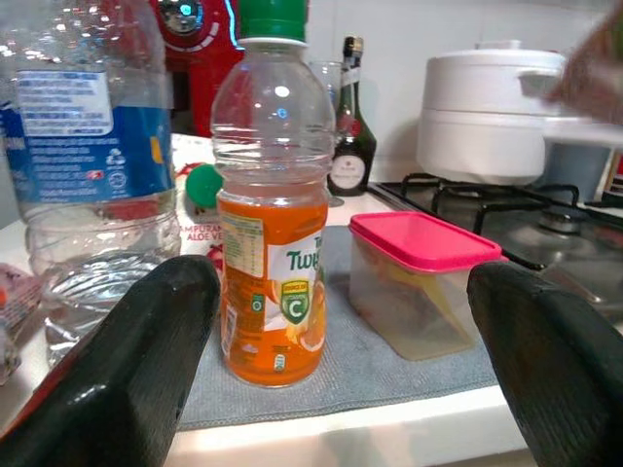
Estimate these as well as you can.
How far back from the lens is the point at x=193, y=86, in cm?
That's 44.8 cm.
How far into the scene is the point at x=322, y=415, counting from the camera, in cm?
Close to 19.2 cm.
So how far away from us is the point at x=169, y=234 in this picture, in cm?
Estimated at 18.2 cm.
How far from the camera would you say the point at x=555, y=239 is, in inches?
It's 16.4 in away.
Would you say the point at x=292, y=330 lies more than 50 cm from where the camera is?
no
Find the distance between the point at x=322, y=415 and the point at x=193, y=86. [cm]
Somewhere around 39.0 cm.
